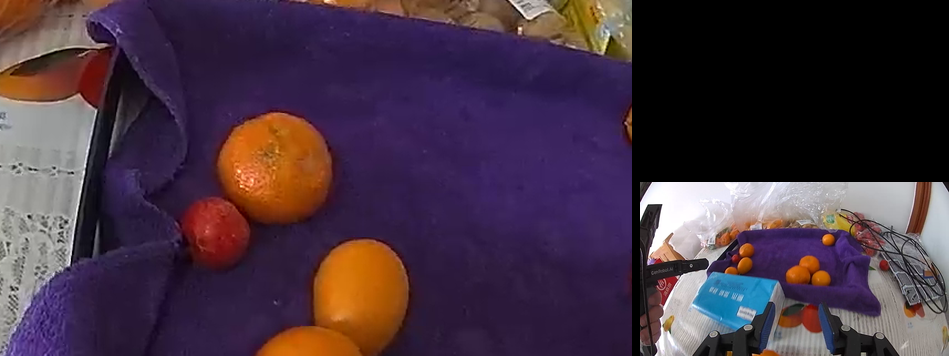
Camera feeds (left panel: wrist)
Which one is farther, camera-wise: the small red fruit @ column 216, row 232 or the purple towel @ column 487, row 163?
the purple towel
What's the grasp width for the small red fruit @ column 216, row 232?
0.9 inches
